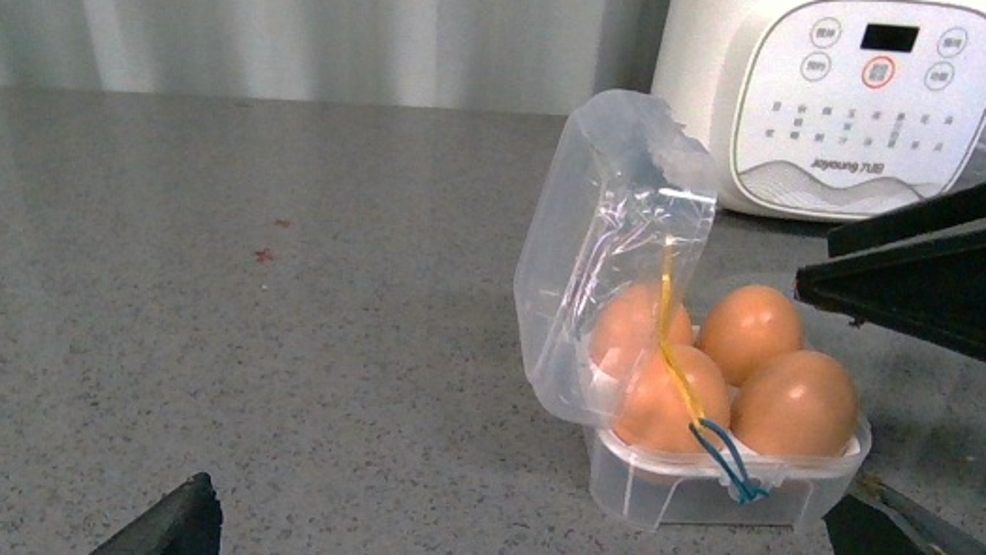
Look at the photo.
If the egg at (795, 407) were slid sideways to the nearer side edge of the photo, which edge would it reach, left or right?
right
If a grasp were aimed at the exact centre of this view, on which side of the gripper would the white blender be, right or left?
right
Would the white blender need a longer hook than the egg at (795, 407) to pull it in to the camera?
yes
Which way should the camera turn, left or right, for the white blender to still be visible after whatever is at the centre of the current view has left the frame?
right
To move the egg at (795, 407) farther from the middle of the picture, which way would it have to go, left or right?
right
